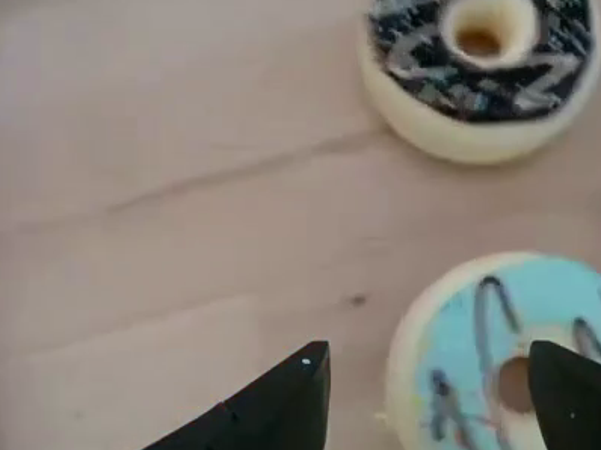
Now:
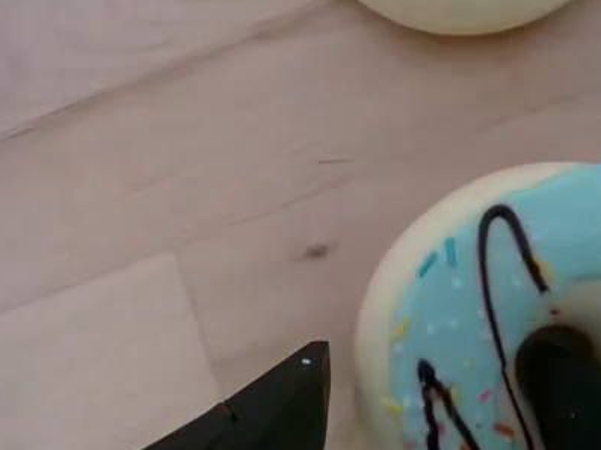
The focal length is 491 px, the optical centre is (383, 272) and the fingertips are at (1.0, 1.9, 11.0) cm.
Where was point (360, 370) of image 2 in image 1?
[390, 376]
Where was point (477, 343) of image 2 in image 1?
[474, 360]
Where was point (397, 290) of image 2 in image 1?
[423, 323]
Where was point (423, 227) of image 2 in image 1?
[443, 284]
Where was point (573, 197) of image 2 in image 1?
[535, 273]
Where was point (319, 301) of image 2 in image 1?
[357, 335]
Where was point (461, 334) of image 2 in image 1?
[463, 353]
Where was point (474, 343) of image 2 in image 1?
[472, 360]
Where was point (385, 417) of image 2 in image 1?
[407, 407]
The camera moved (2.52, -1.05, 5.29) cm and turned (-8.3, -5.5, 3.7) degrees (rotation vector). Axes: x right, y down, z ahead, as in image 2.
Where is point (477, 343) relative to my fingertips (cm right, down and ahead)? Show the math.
Match in image 1: (474, 360)
Lens distortion: small
Without the rotation = (474, 360) rotated by (8.3, 5.5, -3.7) degrees = (525, 282)
Parallax in y = 282 − 343 = -61 px
Pixels from centre = 282 − 272 = 10 px
Depth = (focal length × move down − pixels from centre × move ahead) / parallax = (491 × (-1.05) − 10 × 5.29) / (-61) = (-515.55 − 52.9) / (-61) = -568.45 / (-61) = 9.3 cm
Right of the camera = (x − centre x) × depth / focal length = (477 − 383) × 9.3 / 491 = 1.8 cm
Down from the camera = (y − centre y) × depth / focal length = (343 − 272) × 9.3 / 491 = 1.3 cm
Offset = (right, down, depth) − fingertips = (1.8, 1.3, 9.3) − (1.0, 1.9, 11.0) = (0.8, -0.6, -1.7) cm
Would the fingertips close on that exact spot? maybe
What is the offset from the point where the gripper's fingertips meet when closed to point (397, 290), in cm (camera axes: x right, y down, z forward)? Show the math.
Match in image 1: (423, 323)
Lens distortion: small
Without the rotation = (423, 323) rotated by (8.3, 5.5, -3.7) degrees = (472, 248)
Parallax in x = 472 − 397 = 75 px
Pixels from centre = 472 − 383 = 89 px
Depth = (focal length × move right − pixels from centre × move ahead) / parallax = (491 × 2.52 − 89 × 5.29) / 75 = (1237.32 − 470.81) / 75 = 766.51 / 75 = 10.2 cm
Right of the camera = (x − centre x) × depth / focal length = (397 − 383) × 10.2 / 491 = 0.3 cm
Down from the camera = (y − centre y) × depth / focal length = (290 − 272) × 10.2 / 491 = 0.4 cm
Offset = (right, down, depth) − fingertips = (0.3, 0.4, 10.2) − (1.0, 1.9, 11.0) = (-0.7, -1.5, -0.8) cm
Would the fingertips close on that exact spot? maybe
